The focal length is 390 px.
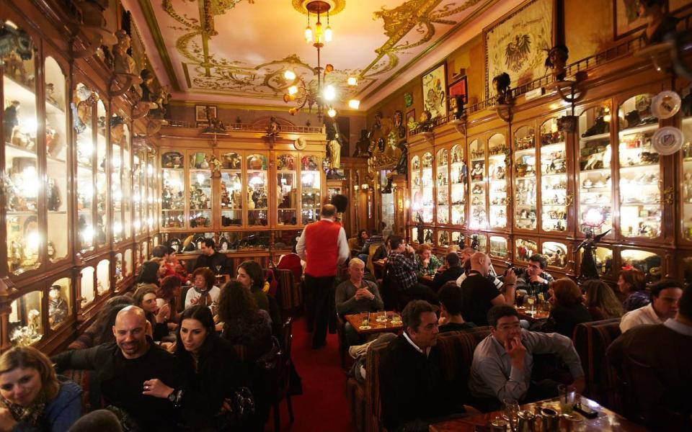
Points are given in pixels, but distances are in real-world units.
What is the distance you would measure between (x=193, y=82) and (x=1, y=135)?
28.9 feet

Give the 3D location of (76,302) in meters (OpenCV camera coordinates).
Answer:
(-2.38, 0.77, 3.47)

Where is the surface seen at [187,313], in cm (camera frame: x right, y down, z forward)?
(-102, 63, 253)

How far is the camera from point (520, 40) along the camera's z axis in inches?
248

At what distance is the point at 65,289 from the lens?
11.0ft

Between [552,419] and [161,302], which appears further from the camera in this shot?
[161,302]

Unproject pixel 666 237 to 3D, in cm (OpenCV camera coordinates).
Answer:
(338, 23, 416)

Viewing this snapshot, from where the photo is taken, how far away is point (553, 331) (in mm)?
3672

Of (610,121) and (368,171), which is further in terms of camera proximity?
(368,171)

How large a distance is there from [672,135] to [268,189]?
786cm

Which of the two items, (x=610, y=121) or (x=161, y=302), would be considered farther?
(x=610, y=121)

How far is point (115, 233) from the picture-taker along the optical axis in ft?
16.5

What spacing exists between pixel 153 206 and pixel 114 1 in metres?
4.16

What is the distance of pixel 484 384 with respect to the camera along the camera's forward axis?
275 centimetres

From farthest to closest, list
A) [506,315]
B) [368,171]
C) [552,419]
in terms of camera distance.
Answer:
[368,171] → [506,315] → [552,419]

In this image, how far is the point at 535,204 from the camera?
235 inches

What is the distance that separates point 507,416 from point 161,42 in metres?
8.42

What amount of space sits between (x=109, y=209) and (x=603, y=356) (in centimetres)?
526

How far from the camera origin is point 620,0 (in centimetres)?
476

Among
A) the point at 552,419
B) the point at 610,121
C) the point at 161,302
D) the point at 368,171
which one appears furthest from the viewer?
the point at 368,171

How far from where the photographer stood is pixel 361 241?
1237cm

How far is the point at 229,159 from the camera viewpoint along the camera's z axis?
31.6 feet

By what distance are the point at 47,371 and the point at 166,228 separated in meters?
7.55
